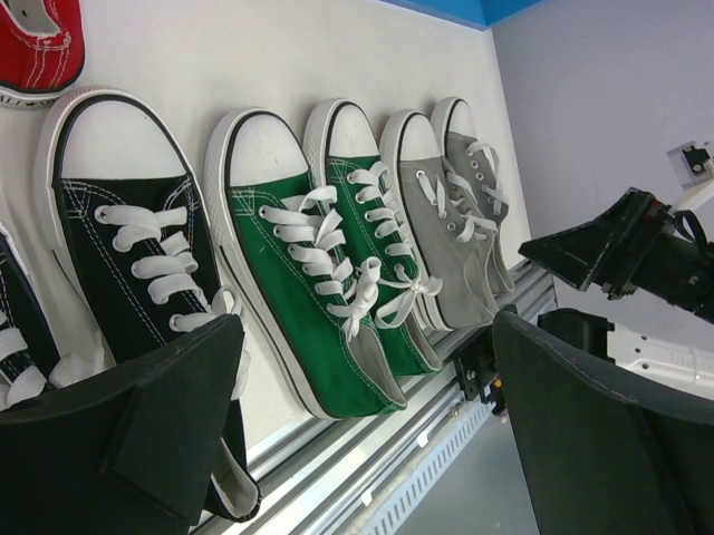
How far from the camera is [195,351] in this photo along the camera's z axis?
0.110 meters

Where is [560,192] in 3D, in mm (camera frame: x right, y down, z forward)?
(364, -140, 798)

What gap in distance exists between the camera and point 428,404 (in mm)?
505

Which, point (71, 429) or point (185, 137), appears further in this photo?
point (185, 137)

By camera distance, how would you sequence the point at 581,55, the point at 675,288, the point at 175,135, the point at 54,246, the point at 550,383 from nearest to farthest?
1. the point at 550,383
2. the point at 54,246
3. the point at 175,135
4. the point at 675,288
5. the point at 581,55

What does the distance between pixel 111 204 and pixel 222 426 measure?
0.153 meters

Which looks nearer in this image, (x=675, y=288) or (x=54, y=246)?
(x=54, y=246)

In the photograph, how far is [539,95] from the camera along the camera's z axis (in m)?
0.770

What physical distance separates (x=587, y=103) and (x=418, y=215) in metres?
0.476

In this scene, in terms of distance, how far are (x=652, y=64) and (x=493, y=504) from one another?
701mm

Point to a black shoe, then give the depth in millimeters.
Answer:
(128, 251), 223 millimeters

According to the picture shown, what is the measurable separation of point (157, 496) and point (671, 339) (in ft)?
2.940

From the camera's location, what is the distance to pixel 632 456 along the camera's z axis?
0.070 metres

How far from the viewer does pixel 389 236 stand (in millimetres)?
372

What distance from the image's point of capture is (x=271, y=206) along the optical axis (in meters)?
0.306

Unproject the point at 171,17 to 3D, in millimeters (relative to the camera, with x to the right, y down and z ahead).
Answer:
(-135, -177, 303)

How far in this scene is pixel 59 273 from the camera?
0.239m

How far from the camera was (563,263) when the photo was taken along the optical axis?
1.371ft
